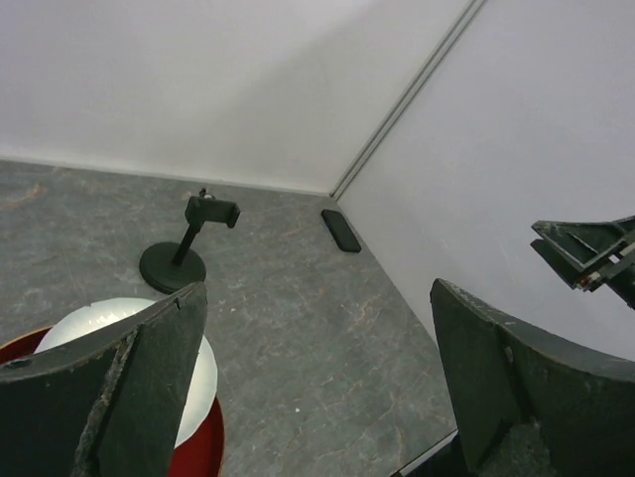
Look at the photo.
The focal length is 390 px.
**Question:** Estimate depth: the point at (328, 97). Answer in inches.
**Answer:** That's 37.5 in.

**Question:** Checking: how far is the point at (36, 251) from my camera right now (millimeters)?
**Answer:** Roughly 571 mm.

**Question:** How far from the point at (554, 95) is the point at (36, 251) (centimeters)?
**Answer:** The distance is about 99.7 cm.

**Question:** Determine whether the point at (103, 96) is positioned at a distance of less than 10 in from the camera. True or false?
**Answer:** false

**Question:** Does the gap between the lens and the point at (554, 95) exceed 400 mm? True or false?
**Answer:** true

